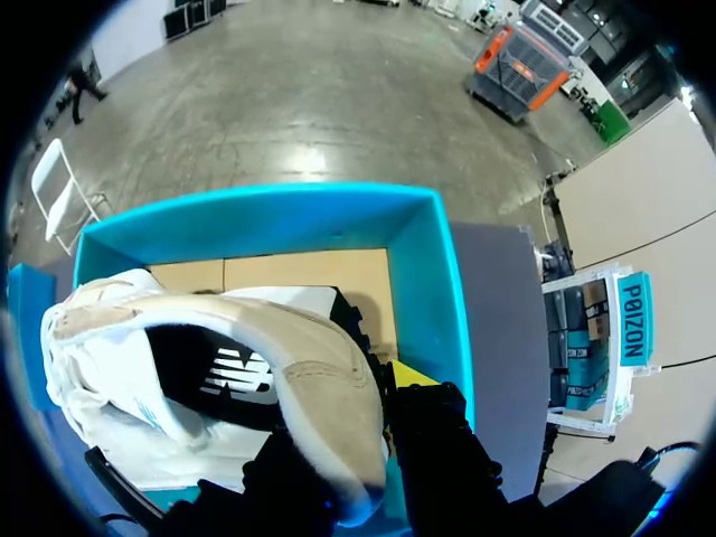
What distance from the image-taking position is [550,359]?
3.260 feet

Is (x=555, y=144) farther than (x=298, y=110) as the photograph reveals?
Yes

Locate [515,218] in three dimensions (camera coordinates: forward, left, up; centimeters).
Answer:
(152.7, -107.8, 43.0)

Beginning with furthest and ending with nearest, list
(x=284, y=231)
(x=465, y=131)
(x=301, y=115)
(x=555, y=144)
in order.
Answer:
(x=555, y=144), (x=465, y=131), (x=301, y=115), (x=284, y=231)

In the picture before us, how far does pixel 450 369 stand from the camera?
170mm

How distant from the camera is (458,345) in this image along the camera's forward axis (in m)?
0.161

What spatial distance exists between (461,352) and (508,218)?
1.704m

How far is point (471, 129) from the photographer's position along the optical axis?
65.68 inches

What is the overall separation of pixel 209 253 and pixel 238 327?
216 mm

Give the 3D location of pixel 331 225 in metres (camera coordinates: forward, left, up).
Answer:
(0.220, 0.040, 0.048)

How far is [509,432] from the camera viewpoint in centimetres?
29.4

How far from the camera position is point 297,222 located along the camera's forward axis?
0.660 ft

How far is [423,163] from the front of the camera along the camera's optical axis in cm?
139.9

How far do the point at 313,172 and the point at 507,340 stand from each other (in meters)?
1.227

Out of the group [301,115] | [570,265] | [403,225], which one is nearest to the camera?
[403,225]

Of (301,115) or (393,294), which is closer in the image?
(393,294)

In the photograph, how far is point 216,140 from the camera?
1.085 meters

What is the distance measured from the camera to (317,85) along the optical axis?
138.1 cm

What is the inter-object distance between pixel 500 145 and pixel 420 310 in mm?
2266

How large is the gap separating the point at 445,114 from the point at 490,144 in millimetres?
479

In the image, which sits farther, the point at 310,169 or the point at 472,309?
the point at 310,169

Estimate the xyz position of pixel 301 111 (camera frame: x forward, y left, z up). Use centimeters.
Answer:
(128.2, 49.7, 113.0)

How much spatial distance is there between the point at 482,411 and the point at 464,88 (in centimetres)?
295.7
